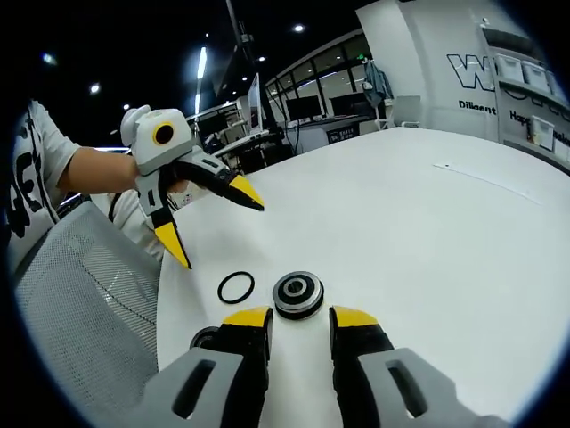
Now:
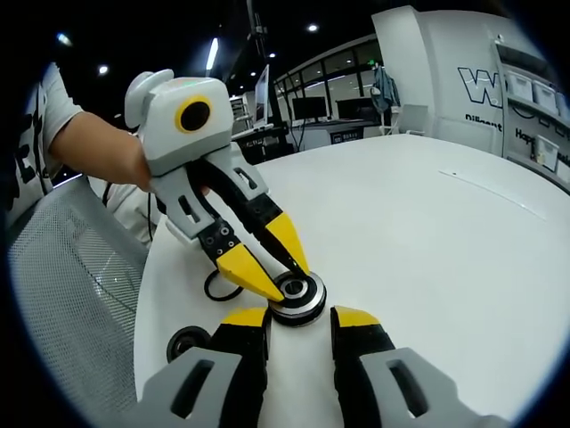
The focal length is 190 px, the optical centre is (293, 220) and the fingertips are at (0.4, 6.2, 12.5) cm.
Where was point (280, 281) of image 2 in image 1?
[283, 281]
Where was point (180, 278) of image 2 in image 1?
[196, 285]
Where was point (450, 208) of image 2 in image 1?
[442, 201]
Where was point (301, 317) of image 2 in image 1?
[302, 312]
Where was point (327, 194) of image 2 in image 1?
[323, 197]
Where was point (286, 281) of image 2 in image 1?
[289, 281]
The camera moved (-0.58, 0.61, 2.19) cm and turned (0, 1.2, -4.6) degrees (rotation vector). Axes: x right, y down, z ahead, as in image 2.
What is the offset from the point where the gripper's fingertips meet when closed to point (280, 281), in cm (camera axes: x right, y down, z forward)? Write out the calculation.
Match in image 1: (283, 281)
Lens distortion: small
With the camera's turn undone = (283, 281) rotated by (0, -1.2, 4.6) degrees = (274, 280)
Parallax in x = 274 − 280 = -6 px, too small to triangulate
Depth ≈ 13.6 cm
Right of the camera ≈ -1.0 cm
Down from the camera ≈ 4.5 cm
Offset = (right, down, depth) − fingertips = (-1.0, 4.5, 13.6) − (0.4, 6.2, 12.5) = (-1.4, -1.7, 1.1) cm
Is that point where the fingertips would close? maybe
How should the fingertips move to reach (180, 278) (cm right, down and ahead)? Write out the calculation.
Match in image 1: (196, 285)
Lens distortion: too large to triangulate
Depth ≈ 18.1 cm
Right of the camera ≈ -12.9 cm
Down from the camera ≈ 6.6 cm
Offset = (right, down, depth) − fingertips = (-12.9, 6.6, 18.1) − (0.4, 6.2, 12.5) = (-13.3, 0.4, 5.6) cm
Is that point where the fingertips would close? no
